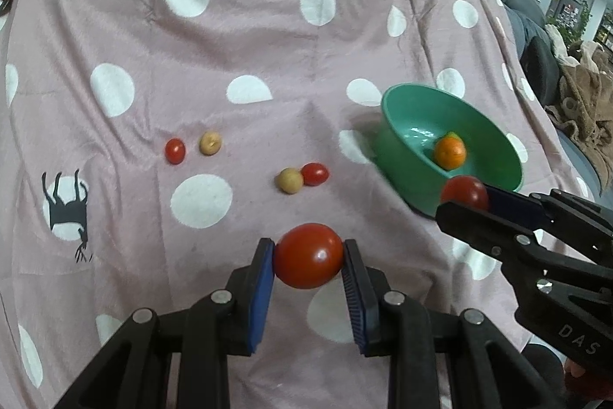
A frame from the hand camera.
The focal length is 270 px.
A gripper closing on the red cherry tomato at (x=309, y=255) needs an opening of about 2.9 cm.
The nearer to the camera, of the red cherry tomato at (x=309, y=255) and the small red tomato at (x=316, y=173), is the red cherry tomato.
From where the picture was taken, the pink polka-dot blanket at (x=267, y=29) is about 33.9 cm away.
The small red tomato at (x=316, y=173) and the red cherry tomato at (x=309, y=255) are 18.2 cm apart.
